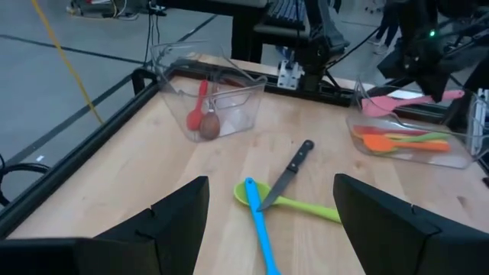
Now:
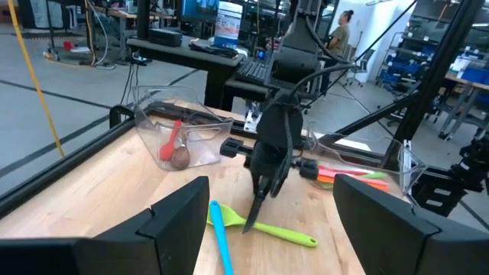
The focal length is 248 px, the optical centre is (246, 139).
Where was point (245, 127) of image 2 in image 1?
[279, 83]
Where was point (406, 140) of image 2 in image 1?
[481, 90]
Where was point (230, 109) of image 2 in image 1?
[259, 60]
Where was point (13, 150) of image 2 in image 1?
[58, 111]
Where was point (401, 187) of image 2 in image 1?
[468, 150]
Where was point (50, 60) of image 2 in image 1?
[74, 15]
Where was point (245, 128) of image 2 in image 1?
[279, 84]
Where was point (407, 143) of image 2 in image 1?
[483, 92]
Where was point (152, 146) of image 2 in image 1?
[179, 114]
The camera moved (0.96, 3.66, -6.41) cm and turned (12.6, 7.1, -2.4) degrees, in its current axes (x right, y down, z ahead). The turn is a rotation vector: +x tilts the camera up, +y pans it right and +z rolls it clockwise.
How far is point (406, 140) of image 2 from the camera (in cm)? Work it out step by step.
Same point in image 1: (481, 90)
Lens distortion: small
Corrected for the turn = (481, 90) rotated by (-12.6, -7.1, 2.4) degrees = (427, 155)
Parallax in x = 427 − 406 = 21 px
Pixels from centre = 427 − 246 = 181 px
Depth = (focal length × move right − pixels from centre × move ahead) / parallax = (248 × 0.96 − 181 × (-6.41)) / 21 = (238.08 − (-1160.21)) / 21 = 1398.29 / 21 = 66.6 cm
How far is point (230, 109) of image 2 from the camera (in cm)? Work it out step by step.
Same point in image 1: (259, 60)
Lens distortion: small
Corrected for the turn = (259, 60) rotated by (-12.6, -7.1, 2.4) degrees = (230, 117)
Parallax in y = 117 − 109 = 8 px, too small to triangulate
Depth by eye ≈ 110.1 cm
